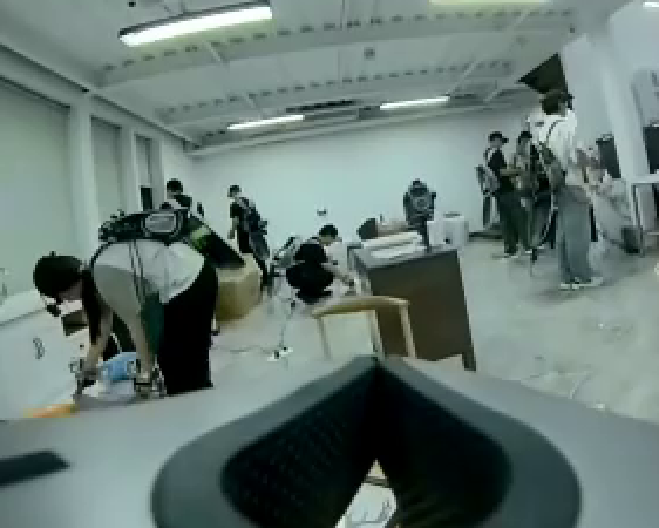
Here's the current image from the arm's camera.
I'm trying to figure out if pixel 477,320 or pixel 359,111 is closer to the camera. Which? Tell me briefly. Of pixel 477,320 and pixel 359,111, nearest the camera position is pixel 477,320.
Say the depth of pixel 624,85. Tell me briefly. Pixel 624,85 appears at a camera distance of 2.67 metres.
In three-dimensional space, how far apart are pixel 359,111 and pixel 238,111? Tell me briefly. Taking depth into account, pixel 359,111 and pixel 238,111 are 1.63 metres apart.
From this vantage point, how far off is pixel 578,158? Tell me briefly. Pixel 578,158 lies at roughly 2.31 metres from the camera.
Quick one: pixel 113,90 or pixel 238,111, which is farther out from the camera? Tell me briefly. Depth comparison of pixel 238,111 and pixel 113,90: the farther is pixel 238,111.
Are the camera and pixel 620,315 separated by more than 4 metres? no
